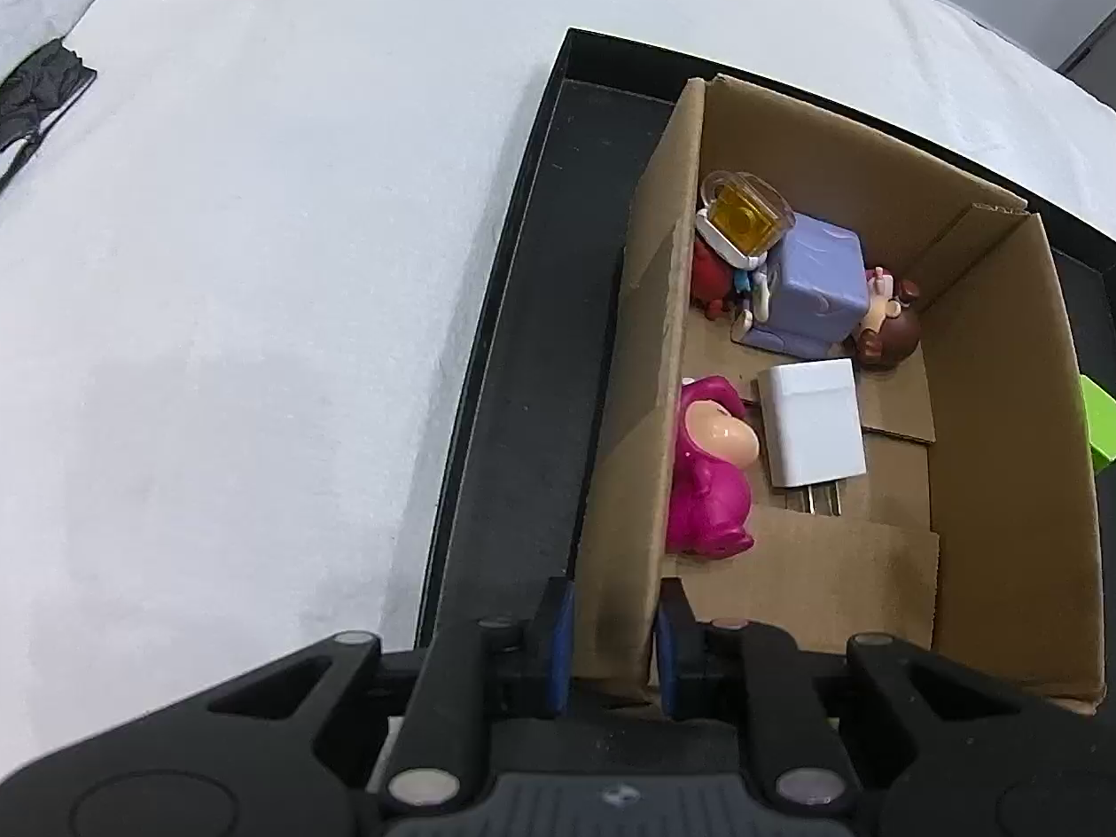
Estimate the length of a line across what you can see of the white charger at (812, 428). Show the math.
Real size ≈ 4.7 cm
Edge pixels: (803, 362), (820, 484)
Size in pixels = √((820 - 803)² + (484 - 362)²) = 123 px
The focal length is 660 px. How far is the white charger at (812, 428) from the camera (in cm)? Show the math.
Depth = focal length × real size / size in pixels = 660 × 4.7 / 123 = 25.2 cm
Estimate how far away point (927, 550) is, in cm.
26.0
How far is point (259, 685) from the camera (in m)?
0.076
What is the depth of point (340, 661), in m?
0.085
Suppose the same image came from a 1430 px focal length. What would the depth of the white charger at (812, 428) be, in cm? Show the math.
Depth = focal length × real size / size in pixels = 1430 × 4.7 / 123 = 54.6 cm
